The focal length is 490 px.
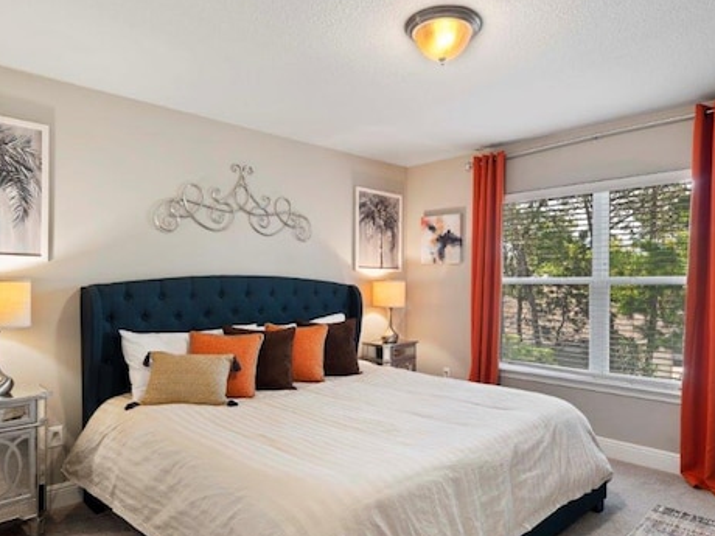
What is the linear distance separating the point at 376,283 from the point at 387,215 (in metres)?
0.77

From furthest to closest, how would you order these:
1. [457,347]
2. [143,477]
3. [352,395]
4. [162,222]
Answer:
1. [457,347]
2. [162,222]
3. [352,395]
4. [143,477]

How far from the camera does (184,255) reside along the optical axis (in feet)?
11.7

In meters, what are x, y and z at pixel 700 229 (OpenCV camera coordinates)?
(2.27, -0.26, 3.12)

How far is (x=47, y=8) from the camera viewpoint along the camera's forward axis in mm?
2305

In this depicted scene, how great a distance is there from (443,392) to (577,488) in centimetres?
89

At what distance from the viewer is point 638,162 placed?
11.5ft

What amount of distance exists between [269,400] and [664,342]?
279cm

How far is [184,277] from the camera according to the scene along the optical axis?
3489 millimetres

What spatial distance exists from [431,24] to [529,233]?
8.03ft

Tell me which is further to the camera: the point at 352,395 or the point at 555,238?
the point at 555,238

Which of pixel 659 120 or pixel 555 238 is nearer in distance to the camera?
pixel 659 120

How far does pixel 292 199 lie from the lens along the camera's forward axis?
4.18 metres

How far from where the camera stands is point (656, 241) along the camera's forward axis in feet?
11.3

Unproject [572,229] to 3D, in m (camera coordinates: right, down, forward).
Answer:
(1.77, -0.32, 3.92)

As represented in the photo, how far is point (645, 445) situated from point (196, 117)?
13.3 ft

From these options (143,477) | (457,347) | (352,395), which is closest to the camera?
(143,477)

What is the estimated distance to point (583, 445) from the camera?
8.35 feet

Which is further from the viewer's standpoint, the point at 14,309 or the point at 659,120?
the point at 659,120

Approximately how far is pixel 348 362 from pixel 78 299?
1.79m

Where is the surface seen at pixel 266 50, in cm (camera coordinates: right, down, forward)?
(-47, -114, 265)

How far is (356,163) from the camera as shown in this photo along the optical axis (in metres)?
4.70

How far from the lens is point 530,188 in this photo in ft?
13.6
